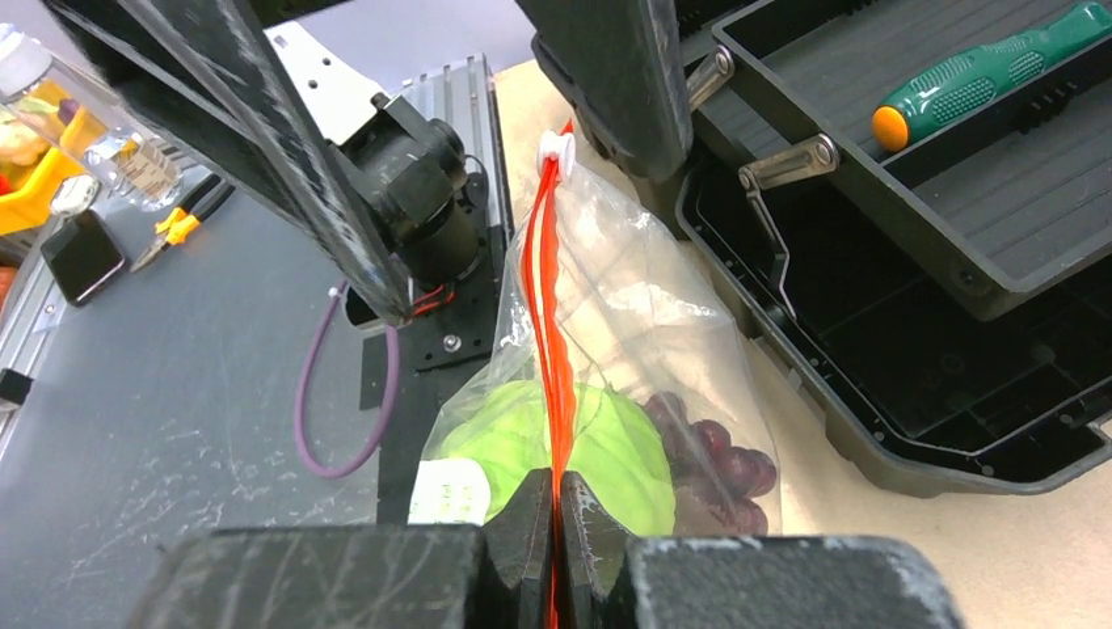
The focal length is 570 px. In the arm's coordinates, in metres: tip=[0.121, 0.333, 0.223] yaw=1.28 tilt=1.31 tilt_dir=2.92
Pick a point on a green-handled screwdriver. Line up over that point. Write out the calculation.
Green-handled screwdriver: pixel (982, 79)
Where the gripper would land: (557, 462)
Offset right in the picture ≈ 0.146 m
Offset up in the picture ≈ 0.120 m
Picture right, in the arm's axes = (cos(yaw), sin(yaw)) = (cos(1.28), sin(1.28)) = (0.287, 0.958)
Picture up, in the arm's axes = (-sin(yaw), cos(yaw)) = (-0.958, 0.287)
Move = offset right × picture right + offset up × picture up = 0.146 × (0.287, 0.958) + 0.120 × (-0.958, 0.287) = (-0.073, 0.174) m
Target = tip + move = (0.121, 0.333) + (-0.073, 0.174) = (0.048, 0.507) m
Distance to move = √((-0.073)² + 0.174²) = 0.189 m
Lined up already (within 0.02 m)? 0.189 ≥ 0.02, so no
